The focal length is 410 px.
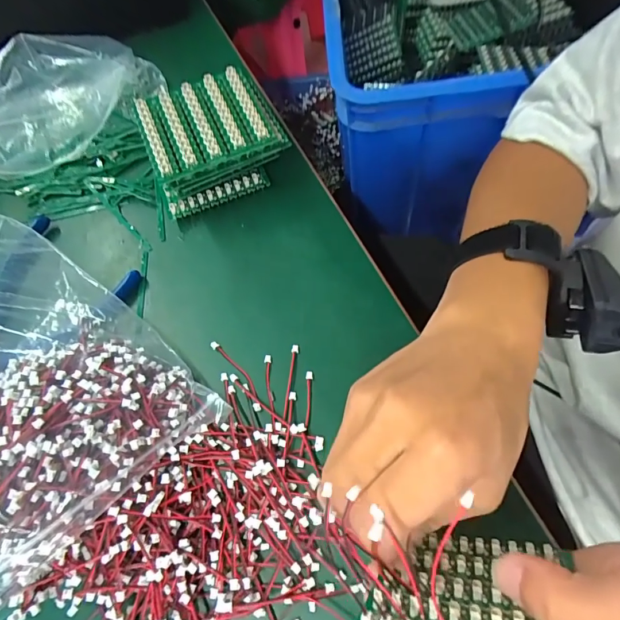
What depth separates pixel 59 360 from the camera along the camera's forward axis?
24.5cm

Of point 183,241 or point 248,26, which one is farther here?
point 248,26

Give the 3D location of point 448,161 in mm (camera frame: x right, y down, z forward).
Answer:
(168, -180, 503)

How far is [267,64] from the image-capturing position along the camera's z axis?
111.2 cm

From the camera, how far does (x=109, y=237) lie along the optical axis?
330mm

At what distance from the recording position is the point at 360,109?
44.0 cm

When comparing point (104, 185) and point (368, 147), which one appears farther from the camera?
point (368, 147)

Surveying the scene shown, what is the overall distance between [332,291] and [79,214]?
0.220m

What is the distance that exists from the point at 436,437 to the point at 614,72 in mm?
251

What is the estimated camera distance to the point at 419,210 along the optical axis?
0.573 m

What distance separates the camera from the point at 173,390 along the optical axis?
0.257m

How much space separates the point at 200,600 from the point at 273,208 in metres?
0.260

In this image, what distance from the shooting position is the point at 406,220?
0.586m

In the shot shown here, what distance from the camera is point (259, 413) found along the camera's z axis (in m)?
0.262

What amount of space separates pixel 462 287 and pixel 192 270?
19.4 cm

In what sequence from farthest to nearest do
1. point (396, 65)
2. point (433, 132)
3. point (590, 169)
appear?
point (396, 65)
point (433, 132)
point (590, 169)

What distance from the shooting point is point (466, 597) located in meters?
0.172

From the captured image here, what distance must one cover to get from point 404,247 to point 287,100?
0.611 metres

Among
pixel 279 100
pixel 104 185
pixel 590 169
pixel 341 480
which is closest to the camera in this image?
pixel 341 480

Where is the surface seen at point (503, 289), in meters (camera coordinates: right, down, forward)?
(0.102, -0.011, 0.217)

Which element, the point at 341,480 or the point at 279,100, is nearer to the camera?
the point at 341,480

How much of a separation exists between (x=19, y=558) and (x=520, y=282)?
11.23 inches

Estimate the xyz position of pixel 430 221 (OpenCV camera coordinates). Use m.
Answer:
(0.171, -0.126, 0.588)
